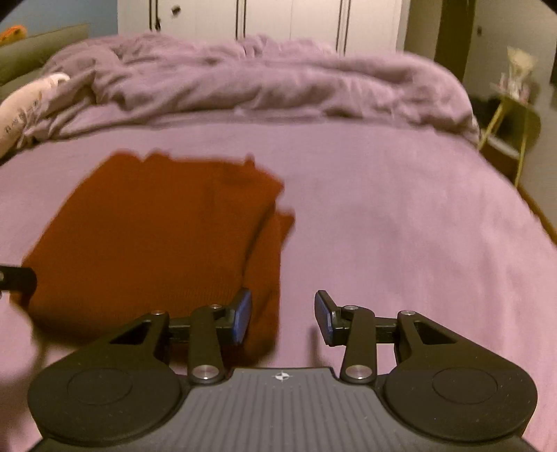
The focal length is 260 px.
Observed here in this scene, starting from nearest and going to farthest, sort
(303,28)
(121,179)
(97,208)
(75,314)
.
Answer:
(75,314)
(97,208)
(121,179)
(303,28)

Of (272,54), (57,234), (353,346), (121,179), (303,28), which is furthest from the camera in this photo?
(303,28)

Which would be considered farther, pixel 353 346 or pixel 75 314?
pixel 75 314

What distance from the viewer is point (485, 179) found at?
369 mm

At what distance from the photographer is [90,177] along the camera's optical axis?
9.54 inches

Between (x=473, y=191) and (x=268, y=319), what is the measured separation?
0.385 m

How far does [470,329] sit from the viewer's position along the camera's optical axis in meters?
0.166

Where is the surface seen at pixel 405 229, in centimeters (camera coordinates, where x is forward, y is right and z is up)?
(26.5, 13.7, 0.5)

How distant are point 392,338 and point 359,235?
177 mm

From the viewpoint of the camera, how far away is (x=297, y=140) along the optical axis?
43.1cm

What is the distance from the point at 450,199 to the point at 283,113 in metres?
0.378

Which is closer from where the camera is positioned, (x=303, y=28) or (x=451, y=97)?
(x=451, y=97)

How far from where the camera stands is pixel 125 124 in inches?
20.43

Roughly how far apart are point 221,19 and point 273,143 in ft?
6.677

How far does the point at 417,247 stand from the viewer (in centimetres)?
24.3

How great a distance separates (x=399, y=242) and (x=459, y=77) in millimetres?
3357

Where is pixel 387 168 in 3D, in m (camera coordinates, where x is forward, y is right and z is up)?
(0.365, 0.162, 0.099)

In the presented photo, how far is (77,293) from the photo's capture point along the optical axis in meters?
0.130

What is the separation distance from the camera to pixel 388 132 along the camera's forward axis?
0.478 metres

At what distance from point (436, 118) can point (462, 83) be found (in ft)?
9.121

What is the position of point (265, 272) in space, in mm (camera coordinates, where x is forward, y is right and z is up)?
(178, -11, -27)

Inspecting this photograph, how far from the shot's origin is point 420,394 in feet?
0.142

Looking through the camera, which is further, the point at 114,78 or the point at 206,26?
the point at 206,26
